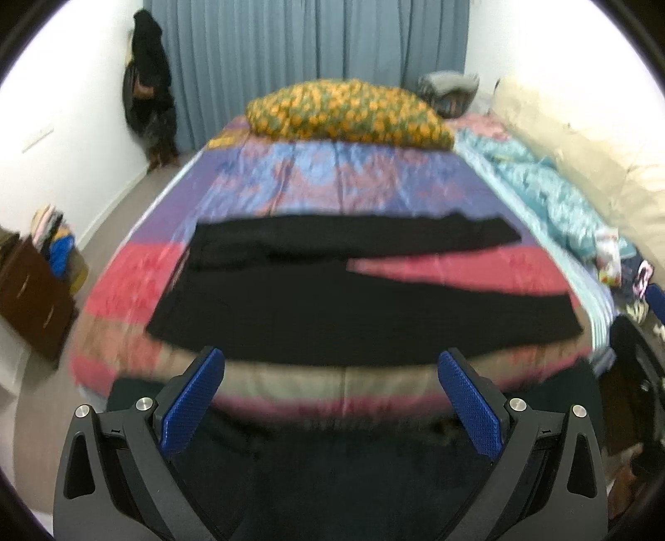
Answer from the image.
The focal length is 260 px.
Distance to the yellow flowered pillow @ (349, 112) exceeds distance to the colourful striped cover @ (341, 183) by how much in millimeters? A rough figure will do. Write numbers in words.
one hundred ninety-six millimetres

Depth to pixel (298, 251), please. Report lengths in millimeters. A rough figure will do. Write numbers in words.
four hundred eighty-eight millimetres

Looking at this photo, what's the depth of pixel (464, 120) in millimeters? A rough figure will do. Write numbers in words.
one thousand three hundred seven millimetres

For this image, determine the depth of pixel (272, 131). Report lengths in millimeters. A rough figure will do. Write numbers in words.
one thousand forty-four millimetres

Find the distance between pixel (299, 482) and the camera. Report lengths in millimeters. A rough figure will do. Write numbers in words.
two hundred thirty-six millimetres

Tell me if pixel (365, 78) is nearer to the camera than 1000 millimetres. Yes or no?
no

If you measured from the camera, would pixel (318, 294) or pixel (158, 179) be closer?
pixel (318, 294)

